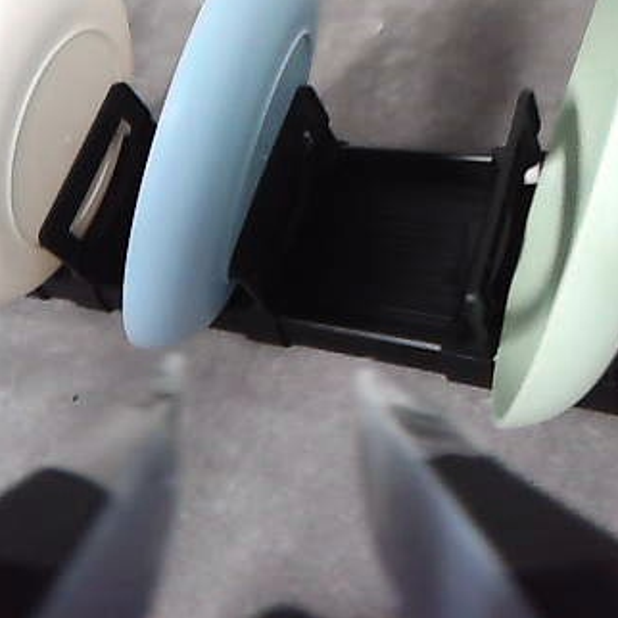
Operator: What is the remaining forward travel for the fingers to reach the light blue plate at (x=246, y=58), in inches? Roughly is fine.
Robot: 8
Operator: To line the tool tip up with the light blue plate, do you move up or down in the image?
Robot: up
